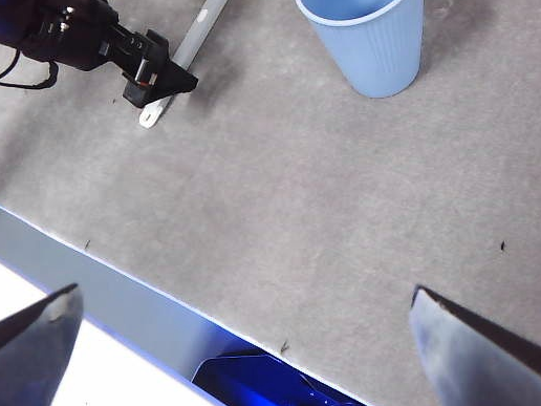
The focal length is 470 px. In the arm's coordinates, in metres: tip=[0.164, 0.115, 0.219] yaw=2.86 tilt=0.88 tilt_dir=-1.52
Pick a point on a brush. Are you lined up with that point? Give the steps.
Brush: pixel (198, 23)
Where the gripper would land if lowered straight down: (363, 374)
Error right in the image ≈ -0.128 m
Error up in the image ≈ 0.335 m
Image right, in the arm's axes = (cos(yaw), sin(yaw)) = (cos(2.86), sin(2.86)) = (-0.961, 0.278)
Image up, in the arm's axes = (-sin(yaw), cos(yaw)) = (-0.278, -0.961)
Move = error right × image right + error up × image up = -0.128 × (-0.961, 0.278) + 0.335 × (-0.278, -0.961) = (0.030, -0.358) m
Goal = tip + move = (0.164, 0.115) + (0.030, -0.358) = (0.194, -0.243) m
Length of the move = √(0.030² + (-0.358)²) = 0.359 m
Lined up (within 0.02 m)? 0.359 ≥ 0.02, so no
